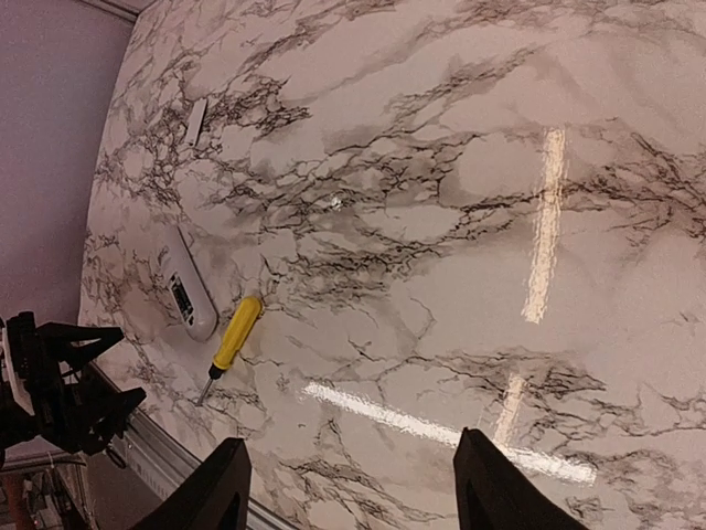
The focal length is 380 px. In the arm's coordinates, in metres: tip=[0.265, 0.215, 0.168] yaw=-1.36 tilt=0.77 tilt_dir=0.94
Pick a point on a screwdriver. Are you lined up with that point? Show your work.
Screwdriver: pixel (248, 309)
Spot straight below the gripper: (484, 358)
Error right in the image: about -0.199 m
Error up in the image: about 0.030 m
Image right, in the arm's axes = (cos(yaw), sin(yaw)) = (cos(-1.36), sin(-1.36)) = (0.209, -0.978)
Image up, in the arm's axes = (-sin(yaw), cos(yaw)) = (0.978, 0.209)
Move = error right * image right + error up * image up = -0.199 * (0.209, -0.978) + 0.030 * (0.978, 0.209) = (-0.012, 0.201) m
Goal = tip + move = (0.265, 0.215) + (-0.012, 0.201) = (0.253, 0.416) m
Length of the move = sqrt((-0.012)^2 + 0.201^2) = 0.201 m
Lined up (within 0.02 m)? 0.201 >= 0.02, so no
